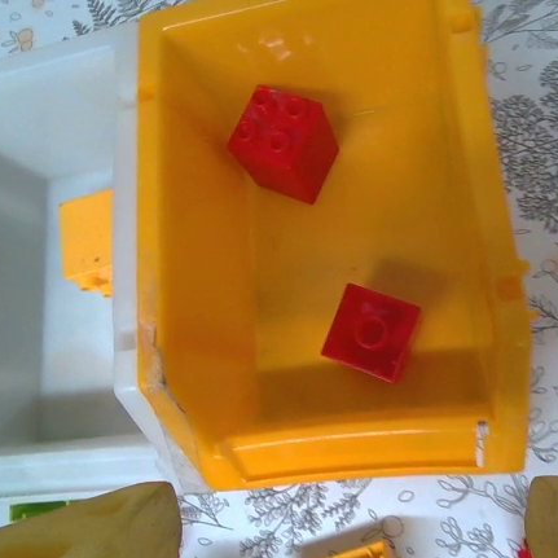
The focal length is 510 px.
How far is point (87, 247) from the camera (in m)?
0.230
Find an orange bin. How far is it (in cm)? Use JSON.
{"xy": [246, 268], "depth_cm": 23.5}
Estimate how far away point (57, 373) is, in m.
0.259
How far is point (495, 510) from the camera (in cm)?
20.5
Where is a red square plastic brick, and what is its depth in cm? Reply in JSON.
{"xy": [370, 333], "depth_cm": 20.3}
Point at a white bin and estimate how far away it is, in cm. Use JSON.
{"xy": [34, 130], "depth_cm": 23.5}
